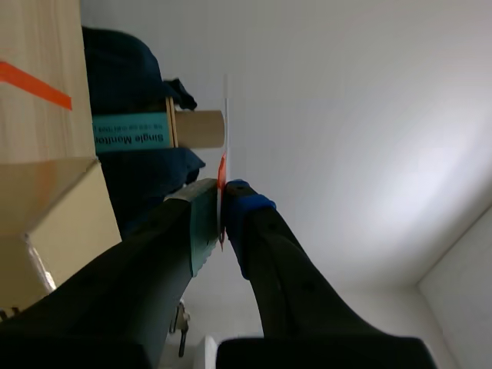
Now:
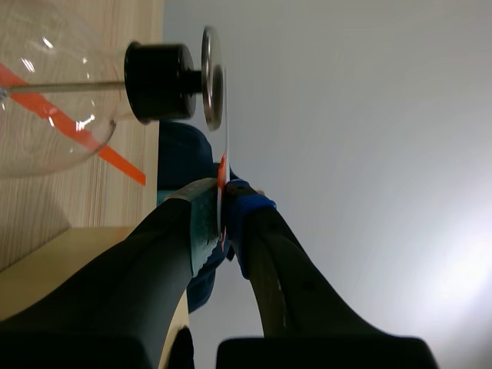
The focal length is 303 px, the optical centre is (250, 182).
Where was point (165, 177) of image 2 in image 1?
[103, 99]
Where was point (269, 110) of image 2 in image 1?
[227, 18]
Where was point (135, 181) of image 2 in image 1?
[54, 104]
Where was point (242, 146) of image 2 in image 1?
[199, 63]
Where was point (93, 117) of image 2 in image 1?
out of view
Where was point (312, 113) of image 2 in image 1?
[276, 22]
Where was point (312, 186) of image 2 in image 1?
[278, 107]
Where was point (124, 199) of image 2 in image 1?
[39, 127]
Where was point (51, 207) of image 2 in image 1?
out of view
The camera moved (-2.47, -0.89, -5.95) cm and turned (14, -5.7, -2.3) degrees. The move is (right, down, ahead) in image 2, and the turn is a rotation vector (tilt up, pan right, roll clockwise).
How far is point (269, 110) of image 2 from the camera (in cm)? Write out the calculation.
Same point in image 1: (227, 18)
Lens distortion: small
With the camera's turn undone = (227, 18) rotated by (-14, 5.7, 2.3) degrees = (263, 104)
Parallax in x = 263 − 269 = -6 px, too small to triangulate
Estimated depth ≈ 102.0 cm
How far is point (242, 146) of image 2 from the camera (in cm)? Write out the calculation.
Same point in image 1: (199, 63)
Lens distortion: small
With the camera's turn undone = (199, 63) rotated by (-14, 5.7, 2.3) degrees = (235, 142)
Parallax in x = 235 − 242 = -7 px, too small to triangulate
Estimated depth ≈ 108.2 cm
